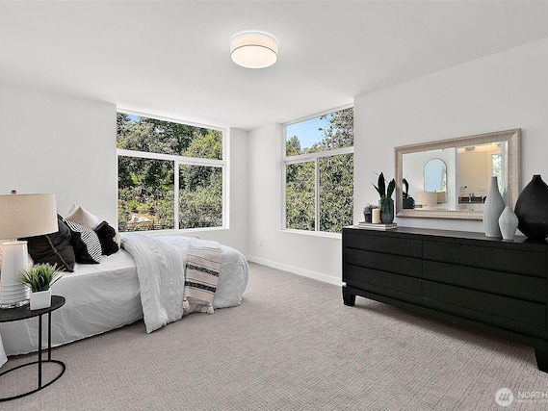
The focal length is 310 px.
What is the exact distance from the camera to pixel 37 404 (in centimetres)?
175

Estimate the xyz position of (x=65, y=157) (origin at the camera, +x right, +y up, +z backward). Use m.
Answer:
(-2.59, 0.60, -3.90)

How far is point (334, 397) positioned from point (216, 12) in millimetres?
2569

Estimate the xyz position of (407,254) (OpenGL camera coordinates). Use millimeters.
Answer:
(1206, -442, -2822)

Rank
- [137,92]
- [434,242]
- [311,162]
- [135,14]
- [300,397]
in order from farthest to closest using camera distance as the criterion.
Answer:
1. [311,162]
2. [137,92]
3. [434,242]
4. [135,14]
5. [300,397]

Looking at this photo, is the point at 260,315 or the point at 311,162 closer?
the point at 260,315

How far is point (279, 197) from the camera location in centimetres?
526

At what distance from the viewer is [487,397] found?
182 centimetres

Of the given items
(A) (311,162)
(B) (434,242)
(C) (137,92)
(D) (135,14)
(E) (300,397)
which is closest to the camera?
(E) (300,397)

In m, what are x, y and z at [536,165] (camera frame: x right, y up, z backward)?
(2.13, 0.33, -2.53)

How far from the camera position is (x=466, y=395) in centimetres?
184

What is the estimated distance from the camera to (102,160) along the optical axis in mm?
4191

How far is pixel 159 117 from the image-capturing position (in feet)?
15.8

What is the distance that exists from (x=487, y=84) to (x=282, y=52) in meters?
1.85

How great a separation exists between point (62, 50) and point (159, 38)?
93 centimetres

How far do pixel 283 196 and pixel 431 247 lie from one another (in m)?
2.91

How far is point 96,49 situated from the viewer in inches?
105

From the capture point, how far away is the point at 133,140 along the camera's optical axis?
4632 millimetres

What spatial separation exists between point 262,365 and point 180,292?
1.21m

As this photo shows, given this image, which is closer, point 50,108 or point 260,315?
point 260,315

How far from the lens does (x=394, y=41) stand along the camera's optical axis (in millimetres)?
2525

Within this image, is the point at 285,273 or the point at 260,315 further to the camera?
the point at 285,273

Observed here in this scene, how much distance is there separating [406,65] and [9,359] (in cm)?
402
